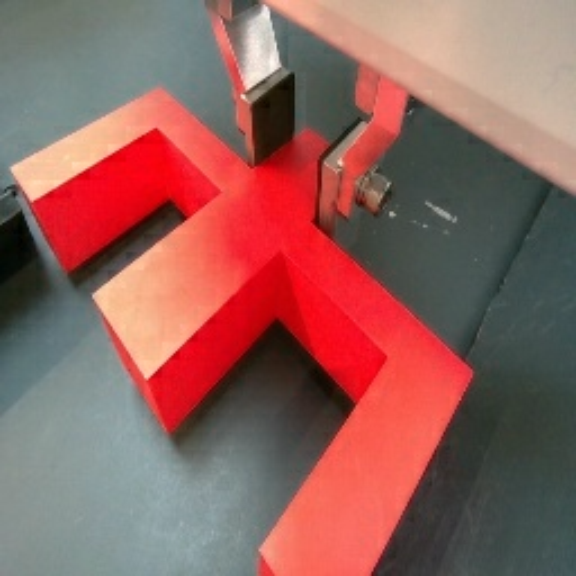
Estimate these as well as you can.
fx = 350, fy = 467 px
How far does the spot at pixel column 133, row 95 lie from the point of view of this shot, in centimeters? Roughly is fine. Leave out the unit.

21

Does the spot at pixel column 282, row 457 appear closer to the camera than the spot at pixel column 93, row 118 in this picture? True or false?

true

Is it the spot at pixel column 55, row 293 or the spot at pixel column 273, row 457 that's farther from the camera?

spot at pixel column 55, row 293

